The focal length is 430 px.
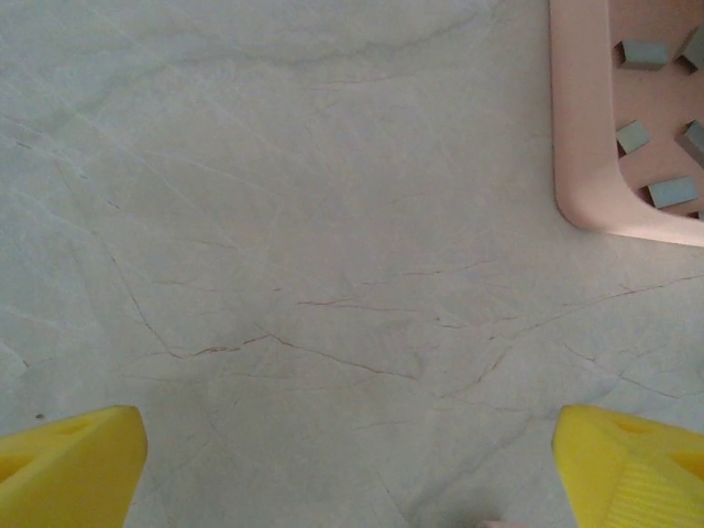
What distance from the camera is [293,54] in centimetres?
18.8

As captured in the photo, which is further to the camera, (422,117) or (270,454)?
(422,117)

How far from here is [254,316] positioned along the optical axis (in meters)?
0.16

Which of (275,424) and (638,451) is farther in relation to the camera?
(275,424)

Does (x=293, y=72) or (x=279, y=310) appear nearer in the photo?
(x=279, y=310)

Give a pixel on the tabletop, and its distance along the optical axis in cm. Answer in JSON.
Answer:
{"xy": [275, 220], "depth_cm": 17.2}

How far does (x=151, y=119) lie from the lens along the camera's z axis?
0.558 ft

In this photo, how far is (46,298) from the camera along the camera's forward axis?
151mm

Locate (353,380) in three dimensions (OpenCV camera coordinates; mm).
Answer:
(3, 44, 167)

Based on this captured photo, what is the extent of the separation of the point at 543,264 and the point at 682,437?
0.416 ft

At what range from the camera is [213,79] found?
0.18 m

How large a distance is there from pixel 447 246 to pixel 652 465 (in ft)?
0.41

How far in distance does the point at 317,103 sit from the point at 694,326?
0.669ft

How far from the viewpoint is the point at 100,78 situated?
0.17 metres

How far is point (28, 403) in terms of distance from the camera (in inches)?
5.66

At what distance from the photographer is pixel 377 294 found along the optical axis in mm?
175

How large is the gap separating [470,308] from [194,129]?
135mm

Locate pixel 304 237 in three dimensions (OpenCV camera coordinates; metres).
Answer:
(-0.017, -0.011, 0.173)
